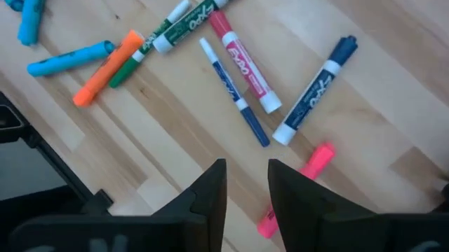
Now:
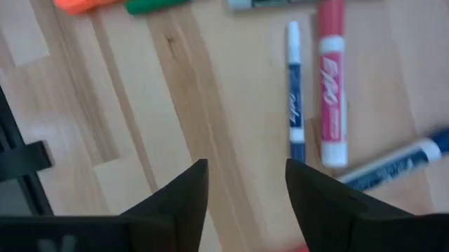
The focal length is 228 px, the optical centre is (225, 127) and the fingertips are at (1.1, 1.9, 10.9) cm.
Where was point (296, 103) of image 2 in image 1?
[228, 85]
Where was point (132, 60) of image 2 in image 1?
[128, 113]
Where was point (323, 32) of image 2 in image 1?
[220, 35]
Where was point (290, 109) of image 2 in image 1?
[227, 91]
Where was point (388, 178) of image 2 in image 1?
[313, 100]
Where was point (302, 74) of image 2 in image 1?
[221, 66]
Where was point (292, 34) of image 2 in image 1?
[204, 46]
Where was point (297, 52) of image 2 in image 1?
[212, 55]
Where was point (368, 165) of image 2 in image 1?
[297, 99]
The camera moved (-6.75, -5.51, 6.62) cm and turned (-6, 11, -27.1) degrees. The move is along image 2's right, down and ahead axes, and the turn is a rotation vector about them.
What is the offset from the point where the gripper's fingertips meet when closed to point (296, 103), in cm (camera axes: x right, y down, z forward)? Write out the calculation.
Same point in image 1: (228, 85)
Lens distortion: small
With the camera's turn undone = (228, 85) rotated by (6, -11, 27.1) degrees = (210, 56)
Shift in x = 210 - 296 = -86 px
Pixels from centre = 210 - 225 = -15 px
Depth = (focal length · move right - pixels from centre · move ahead) / shift = (228 · (-6.75) - (-15) · 6.62) / (-86) = (-1539 - (-99.3)) / (-86) = -1439.7 / (-86) = 16.7 cm
Right of the camera = (x - centre x) · depth / focal length = (296 - 225) · 16.7 / 228 = 5.2 cm
Down from the camera = (y - centre y) · depth / focal length = (103 - 127) · 16.7 / 228 = -1.8 cm
From the fingertips = (right, down, depth) - fingertips = (5.2, -1.8, 16.7) - (1.1, 1.9, 10.9) = (4.1, -3.7, 5.8) cm
Is that point where the fingertips would close? no
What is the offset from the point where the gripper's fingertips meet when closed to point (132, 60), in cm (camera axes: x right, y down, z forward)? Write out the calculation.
Same point in image 1: (128, 113)
Lens distortion: small
With the camera's turn undone = (128, 113) rotated by (6, -11, 27.1) degrees = (96, 27)
Shift in x = 96 - 132 = -36 px
Pixels from centre = 96 - 225 = -129 px
Depth = (focal length · move right - pixels from centre · move ahead) / shift = (228 · (-6.75) - (-129) · 6.62) / (-36) = (-1539 - (-853.98)) / (-36) = -685.02 / (-36) = 19.0 cm
Right of the camera = (x - centre x) · depth / focal length = (132 - 225) · 19.0 / 228 = -7.8 cm
Down from the camera = (y - centre y) · depth / focal length = (60 - 127) · 19.0 / 228 = -5.6 cm
From the fingertips = (right, down, depth) - fingertips = (-7.8, -5.6, 19.0) - (1.1, 1.9, 10.9) = (-8.9, -7.5, 8.1) cm
Is that point where the fingertips would close? no
